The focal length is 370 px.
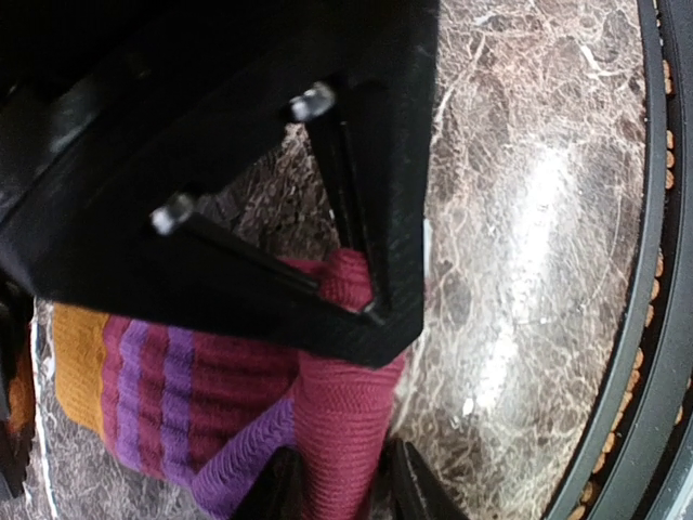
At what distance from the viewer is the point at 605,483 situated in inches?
3.47

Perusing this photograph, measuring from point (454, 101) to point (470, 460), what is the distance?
0.114m

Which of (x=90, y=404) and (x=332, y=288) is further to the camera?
(x=90, y=404)

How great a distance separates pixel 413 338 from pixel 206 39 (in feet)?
0.246

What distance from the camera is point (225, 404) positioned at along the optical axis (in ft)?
0.330

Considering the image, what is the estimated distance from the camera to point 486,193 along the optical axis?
106mm

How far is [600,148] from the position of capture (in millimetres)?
100

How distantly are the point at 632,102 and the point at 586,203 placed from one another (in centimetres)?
5.0

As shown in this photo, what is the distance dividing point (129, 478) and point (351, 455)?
0.102 metres

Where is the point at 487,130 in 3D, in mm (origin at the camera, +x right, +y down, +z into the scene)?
(48, -42, 107)

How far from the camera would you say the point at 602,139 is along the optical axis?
0.328ft

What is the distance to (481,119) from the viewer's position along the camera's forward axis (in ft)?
0.355

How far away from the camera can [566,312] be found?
0.098 metres

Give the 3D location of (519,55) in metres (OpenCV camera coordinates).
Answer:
(0.065, -0.073, 0.108)

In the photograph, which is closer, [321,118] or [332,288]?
[321,118]

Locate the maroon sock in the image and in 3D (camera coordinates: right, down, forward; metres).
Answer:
[217, 401], at (-0.036, 0.041, 0.101)

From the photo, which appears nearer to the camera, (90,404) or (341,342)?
(341,342)

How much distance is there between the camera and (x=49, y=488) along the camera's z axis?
0.410ft
